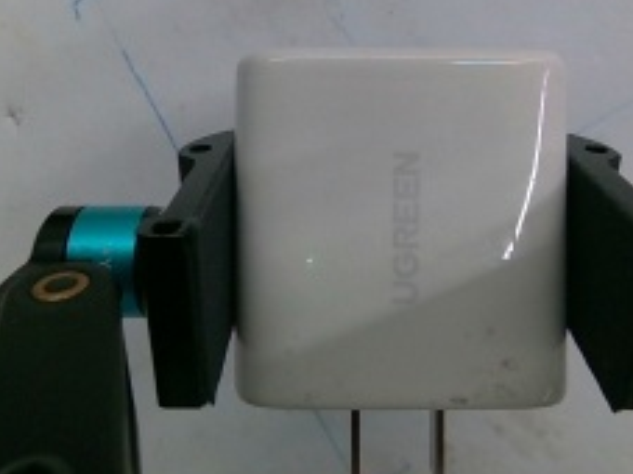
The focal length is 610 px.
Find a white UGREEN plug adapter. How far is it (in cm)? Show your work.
Pixel: (400, 146)
Opposite edges: (401, 51), (401, 405)
Apparent size = 405 − 51 = 354 px
Actual size ≈ 5.4 cm
Distance from the camera = focal length × actual size ÷ apparent size = 610 × 5.4 ÷ 354 = 9.3 cm
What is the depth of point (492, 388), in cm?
9.0
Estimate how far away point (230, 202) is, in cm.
9.5
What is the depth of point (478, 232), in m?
0.09
